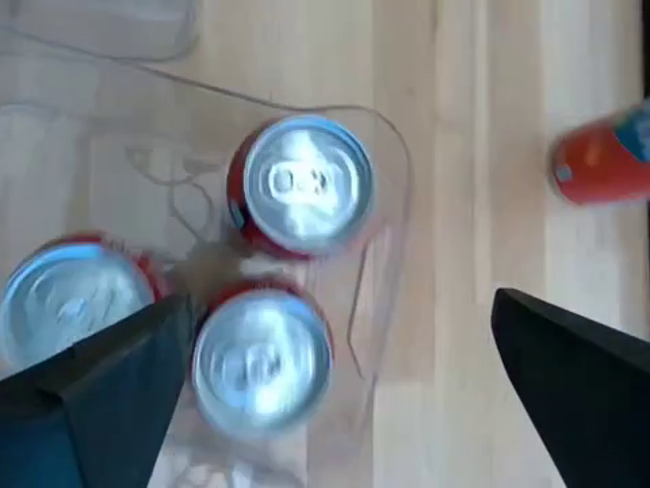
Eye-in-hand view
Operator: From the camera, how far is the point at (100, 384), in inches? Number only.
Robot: 2.6
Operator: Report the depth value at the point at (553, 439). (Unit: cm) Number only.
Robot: 8.8
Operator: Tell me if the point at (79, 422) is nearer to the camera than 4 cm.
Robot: No.
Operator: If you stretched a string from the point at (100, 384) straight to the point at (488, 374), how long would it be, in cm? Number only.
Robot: 31.8
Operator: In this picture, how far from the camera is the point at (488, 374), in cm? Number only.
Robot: 33.4
